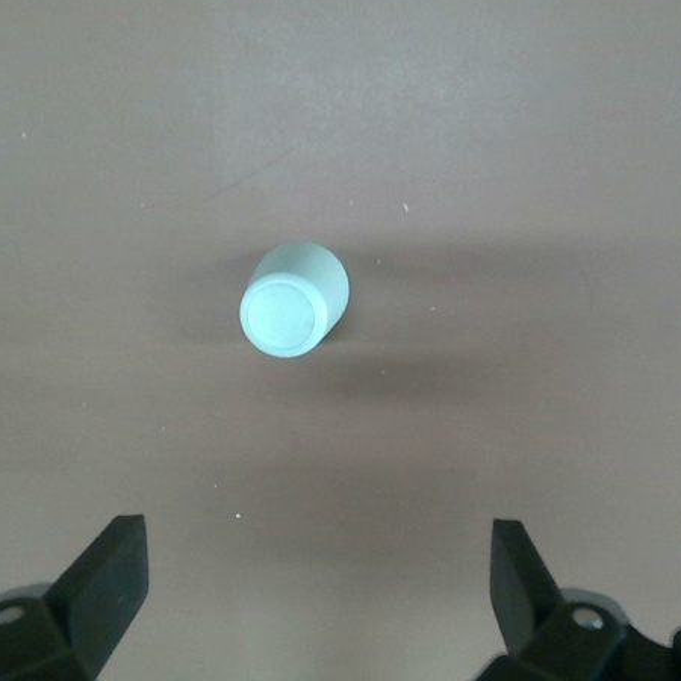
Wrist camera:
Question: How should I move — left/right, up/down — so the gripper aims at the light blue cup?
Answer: 29 mm to the left and 52 mm up

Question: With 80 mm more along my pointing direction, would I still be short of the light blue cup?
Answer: Yes

